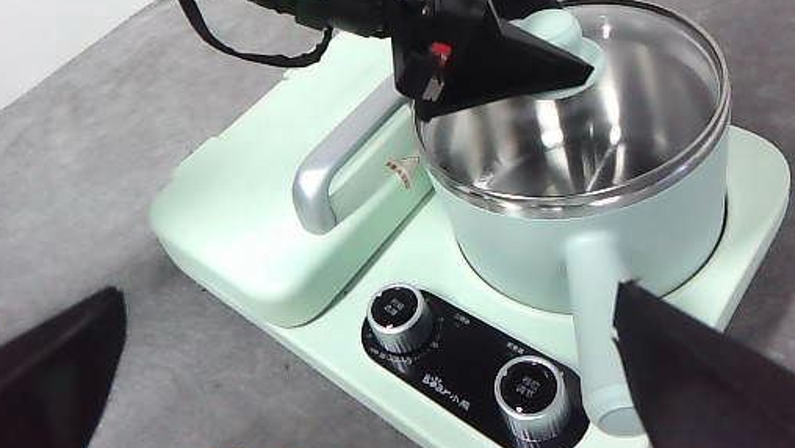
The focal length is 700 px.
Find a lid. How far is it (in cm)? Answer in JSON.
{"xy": [667, 79], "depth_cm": 35.8}
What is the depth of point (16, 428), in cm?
9.1
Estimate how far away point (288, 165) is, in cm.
47.6
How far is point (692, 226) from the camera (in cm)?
34.2
